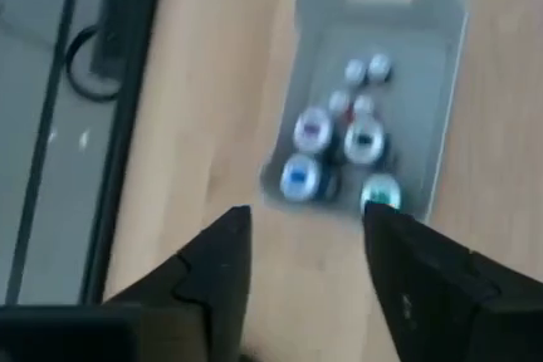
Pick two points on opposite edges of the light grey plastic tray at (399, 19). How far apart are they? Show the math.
Actual size: about 14.8 cm
Edges: (290, 82), (449, 111)
Apparent size = sqrt((449 - 290)^2 + (111 - 82)^2) = 162 px
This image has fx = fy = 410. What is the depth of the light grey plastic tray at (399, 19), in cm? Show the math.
Depth = focal length * actual size / apparent size = 410 * 14.8 / 162 = 37.5 cm
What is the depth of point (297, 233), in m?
0.41
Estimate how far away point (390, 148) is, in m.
0.38
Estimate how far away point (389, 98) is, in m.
0.39
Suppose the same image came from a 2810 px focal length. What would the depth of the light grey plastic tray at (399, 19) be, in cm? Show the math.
Depth = focal length * actual size / apparent size = 2810 * 14.8 / 162 = 256.7 cm
